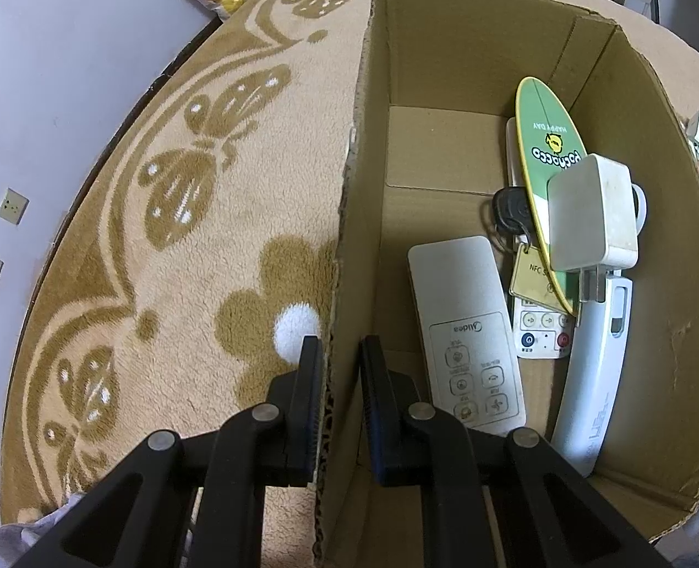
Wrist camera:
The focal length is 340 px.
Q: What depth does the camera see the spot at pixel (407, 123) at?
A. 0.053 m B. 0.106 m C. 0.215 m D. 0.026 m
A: C.
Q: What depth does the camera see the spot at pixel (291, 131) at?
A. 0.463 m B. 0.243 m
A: B.
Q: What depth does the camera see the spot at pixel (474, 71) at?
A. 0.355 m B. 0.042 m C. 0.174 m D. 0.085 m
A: C.
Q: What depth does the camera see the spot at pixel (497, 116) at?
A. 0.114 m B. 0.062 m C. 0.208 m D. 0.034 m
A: C.
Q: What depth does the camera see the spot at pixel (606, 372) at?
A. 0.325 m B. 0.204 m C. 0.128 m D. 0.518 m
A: C.
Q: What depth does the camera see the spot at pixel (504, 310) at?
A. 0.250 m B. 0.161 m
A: B.
